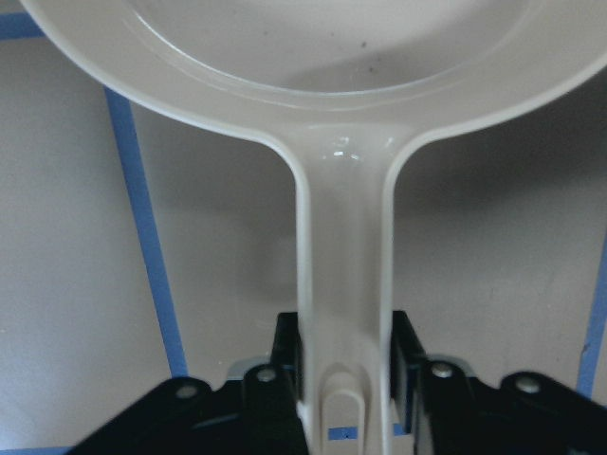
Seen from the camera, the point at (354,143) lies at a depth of 147 millimeters.
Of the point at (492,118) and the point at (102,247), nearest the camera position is the point at (492,118).
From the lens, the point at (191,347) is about 246 millimeters away.
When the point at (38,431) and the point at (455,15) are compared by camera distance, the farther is the point at (38,431).
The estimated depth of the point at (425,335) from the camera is 247 millimeters.
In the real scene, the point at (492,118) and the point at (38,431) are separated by 300 millimeters, point to point.
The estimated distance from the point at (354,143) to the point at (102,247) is 147 millimeters.
